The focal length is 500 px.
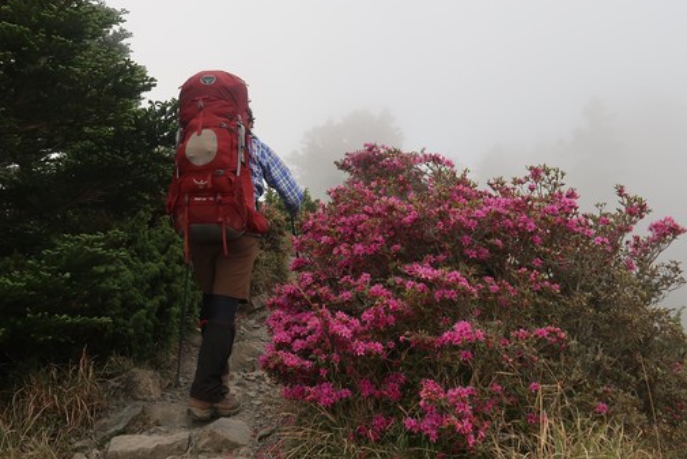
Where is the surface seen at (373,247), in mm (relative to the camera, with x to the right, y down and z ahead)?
(214, 129, 4005)

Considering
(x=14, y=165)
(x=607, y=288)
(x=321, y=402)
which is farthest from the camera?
(x=14, y=165)

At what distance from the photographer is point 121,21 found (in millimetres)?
4525

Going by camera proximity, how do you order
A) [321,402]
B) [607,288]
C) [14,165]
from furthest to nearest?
[14,165] → [607,288] → [321,402]

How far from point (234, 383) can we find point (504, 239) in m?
2.99

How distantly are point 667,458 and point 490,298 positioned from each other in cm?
140

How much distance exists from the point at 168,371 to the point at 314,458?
2.49 meters

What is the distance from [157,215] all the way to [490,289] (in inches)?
156

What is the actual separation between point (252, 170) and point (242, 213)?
431 mm

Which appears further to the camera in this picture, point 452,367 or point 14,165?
point 14,165

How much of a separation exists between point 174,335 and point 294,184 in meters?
2.41

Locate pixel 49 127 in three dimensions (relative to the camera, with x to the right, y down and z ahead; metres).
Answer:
(-2.69, -0.93, 4.26)

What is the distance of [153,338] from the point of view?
5116 mm

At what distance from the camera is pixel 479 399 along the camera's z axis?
3106mm

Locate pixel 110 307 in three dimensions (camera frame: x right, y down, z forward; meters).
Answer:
(-2.11, 0.70, 4.37)

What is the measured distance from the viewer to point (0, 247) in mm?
4566

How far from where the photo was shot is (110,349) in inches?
186

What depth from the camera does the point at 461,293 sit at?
344cm

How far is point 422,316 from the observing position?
3.49 metres

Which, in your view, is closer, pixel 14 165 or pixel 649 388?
pixel 649 388

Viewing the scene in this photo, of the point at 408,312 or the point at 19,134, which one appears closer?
the point at 408,312

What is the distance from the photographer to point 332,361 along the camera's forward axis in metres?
3.43

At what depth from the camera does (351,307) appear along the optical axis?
12.7 ft
